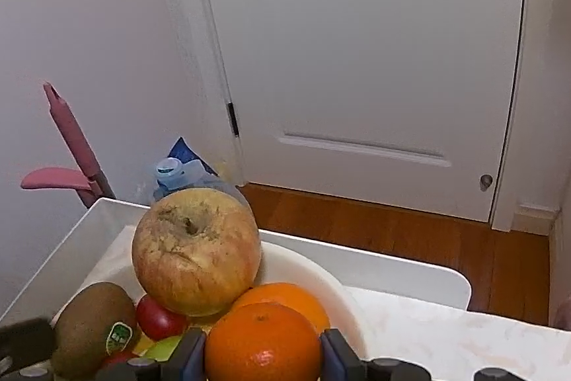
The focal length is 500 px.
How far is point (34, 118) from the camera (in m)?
0.826
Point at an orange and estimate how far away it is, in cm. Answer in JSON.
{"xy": [262, 352], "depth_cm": 12.2}
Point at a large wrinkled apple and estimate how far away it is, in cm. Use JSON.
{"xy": [195, 245], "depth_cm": 24.9}
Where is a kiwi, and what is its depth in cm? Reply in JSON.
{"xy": [96, 323], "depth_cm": 26.6}
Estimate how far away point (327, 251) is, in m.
0.297
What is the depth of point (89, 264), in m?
0.350
